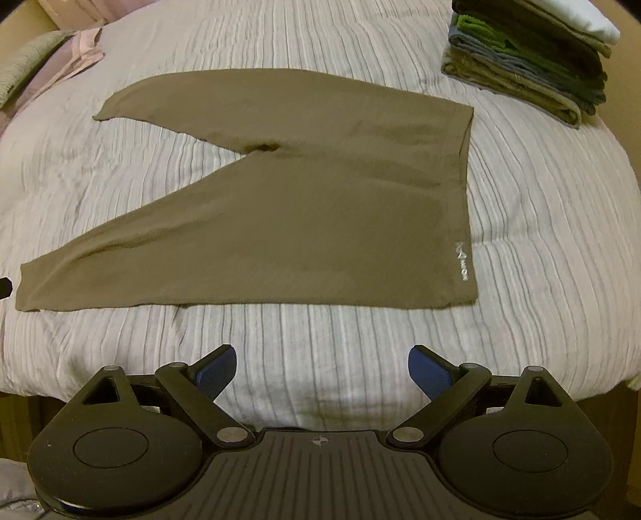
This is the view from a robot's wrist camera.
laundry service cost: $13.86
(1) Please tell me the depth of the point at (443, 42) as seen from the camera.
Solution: Approx. 42.2 cm
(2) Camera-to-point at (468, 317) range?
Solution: Approx. 30.9 cm
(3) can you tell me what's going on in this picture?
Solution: a robot gripper is over a bed with a pair of olive-brown pants laid flat on a pale striped cover, with a pile of folded clothes and some pillows near the far edge.
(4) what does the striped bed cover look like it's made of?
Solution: it looks like a crinkled woven fabric, maybe cotton.
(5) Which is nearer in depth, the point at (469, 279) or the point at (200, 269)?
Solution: The point at (469, 279)
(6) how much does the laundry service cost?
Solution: the laundry service costs $13.86.
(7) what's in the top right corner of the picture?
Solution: a stack of folded clothes
